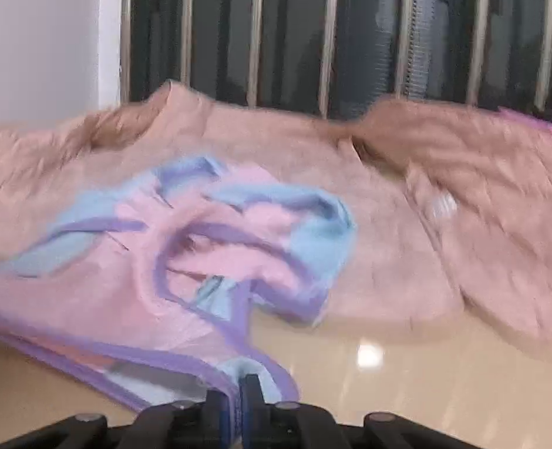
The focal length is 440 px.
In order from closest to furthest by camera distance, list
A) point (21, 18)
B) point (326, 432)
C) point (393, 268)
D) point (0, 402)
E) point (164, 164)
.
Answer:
1. point (326, 432)
2. point (0, 402)
3. point (393, 268)
4. point (164, 164)
5. point (21, 18)

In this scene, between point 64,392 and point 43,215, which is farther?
point 43,215

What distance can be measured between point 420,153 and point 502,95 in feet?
0.923

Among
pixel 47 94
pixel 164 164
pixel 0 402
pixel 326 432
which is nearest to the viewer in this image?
pixel 326 432

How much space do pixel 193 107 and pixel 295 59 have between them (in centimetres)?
22.8

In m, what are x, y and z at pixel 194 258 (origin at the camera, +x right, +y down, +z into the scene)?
(-0.052, 0.021, 0.277)

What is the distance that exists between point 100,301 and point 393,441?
18.7cm

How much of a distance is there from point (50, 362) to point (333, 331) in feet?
0.530

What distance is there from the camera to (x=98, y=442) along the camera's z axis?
73 millimetres

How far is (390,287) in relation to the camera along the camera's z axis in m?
0.296

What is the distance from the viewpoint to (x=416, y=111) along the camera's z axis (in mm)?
561

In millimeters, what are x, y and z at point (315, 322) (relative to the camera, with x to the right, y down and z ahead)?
(24, 59, 262)

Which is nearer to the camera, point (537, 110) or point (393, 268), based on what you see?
point (393, 268)

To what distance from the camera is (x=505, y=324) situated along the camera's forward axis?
0.275 m

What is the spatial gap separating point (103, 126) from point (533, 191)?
24.80 inches

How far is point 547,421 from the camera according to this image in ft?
0.626

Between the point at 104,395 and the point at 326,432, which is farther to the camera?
the point at 104,395

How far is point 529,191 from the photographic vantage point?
18.37 inches

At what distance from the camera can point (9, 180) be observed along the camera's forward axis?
445mm

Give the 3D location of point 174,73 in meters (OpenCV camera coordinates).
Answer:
(-0.213, -0.334, 0.900)

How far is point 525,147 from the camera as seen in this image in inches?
18.82

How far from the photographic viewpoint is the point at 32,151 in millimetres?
506

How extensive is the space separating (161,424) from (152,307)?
14.3 centimetres
